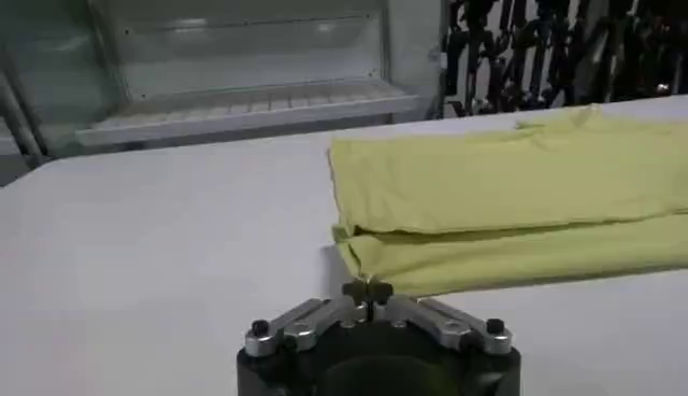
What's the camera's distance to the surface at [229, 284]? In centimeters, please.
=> 24.4 centimeters
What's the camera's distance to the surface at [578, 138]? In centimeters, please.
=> 46.2 centimeters
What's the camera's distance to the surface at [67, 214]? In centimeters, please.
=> 35.2 centimeters
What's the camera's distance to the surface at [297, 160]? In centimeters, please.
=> 44.7 centimeters
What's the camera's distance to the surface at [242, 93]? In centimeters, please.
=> 117.7 centimeters
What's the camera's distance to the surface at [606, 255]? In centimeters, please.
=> 24.3 centimeters
